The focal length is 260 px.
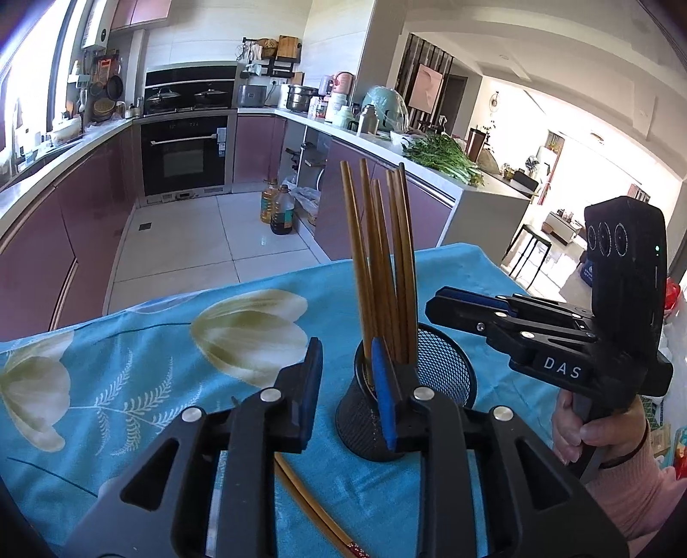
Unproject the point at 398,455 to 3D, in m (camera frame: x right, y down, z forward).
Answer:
(0.044, 0.152, 0.186)

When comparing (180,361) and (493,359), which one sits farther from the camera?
(493,359)

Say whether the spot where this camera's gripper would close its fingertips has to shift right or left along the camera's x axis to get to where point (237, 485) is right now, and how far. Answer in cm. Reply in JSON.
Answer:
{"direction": "left", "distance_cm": 2.5}

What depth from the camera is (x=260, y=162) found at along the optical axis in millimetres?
2116

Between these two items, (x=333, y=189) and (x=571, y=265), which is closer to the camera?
(x=333, y=189)

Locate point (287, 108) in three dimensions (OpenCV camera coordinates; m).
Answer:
(-0.476, -1.353, 1.776)

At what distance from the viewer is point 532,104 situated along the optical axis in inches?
137.11

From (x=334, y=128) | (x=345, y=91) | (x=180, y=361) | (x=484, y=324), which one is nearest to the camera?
(x=484, y=324)

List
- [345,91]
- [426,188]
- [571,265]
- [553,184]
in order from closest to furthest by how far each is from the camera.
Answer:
[426,188]
[345,91]
[571,265]
[553,184]

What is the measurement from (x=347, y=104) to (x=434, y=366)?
1774mm

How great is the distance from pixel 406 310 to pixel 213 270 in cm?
144.4

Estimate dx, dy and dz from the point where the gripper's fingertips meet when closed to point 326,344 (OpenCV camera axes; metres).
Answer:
(-0.021, 0.036, 0.145)

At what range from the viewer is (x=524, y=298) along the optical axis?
0.167 metres

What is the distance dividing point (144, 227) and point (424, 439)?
2.155m

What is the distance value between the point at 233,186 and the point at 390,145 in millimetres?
1672

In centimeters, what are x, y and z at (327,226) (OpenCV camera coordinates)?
(-10.2, -27.9, 144.3)

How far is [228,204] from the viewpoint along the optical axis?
1.996 meters

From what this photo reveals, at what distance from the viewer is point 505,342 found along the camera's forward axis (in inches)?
4.73

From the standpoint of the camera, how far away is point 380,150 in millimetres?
914

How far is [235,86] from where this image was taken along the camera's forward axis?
1792 millimetres

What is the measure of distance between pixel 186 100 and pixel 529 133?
19.482 ft

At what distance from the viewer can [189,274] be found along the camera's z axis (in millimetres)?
1314

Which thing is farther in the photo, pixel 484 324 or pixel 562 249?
pixel 562 249

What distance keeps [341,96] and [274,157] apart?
0.864 m

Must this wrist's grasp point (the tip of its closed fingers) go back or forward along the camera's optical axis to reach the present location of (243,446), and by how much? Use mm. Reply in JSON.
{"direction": "back", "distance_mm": 75}

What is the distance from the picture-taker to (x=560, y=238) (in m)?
3.429

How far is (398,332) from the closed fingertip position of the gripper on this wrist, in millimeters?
61
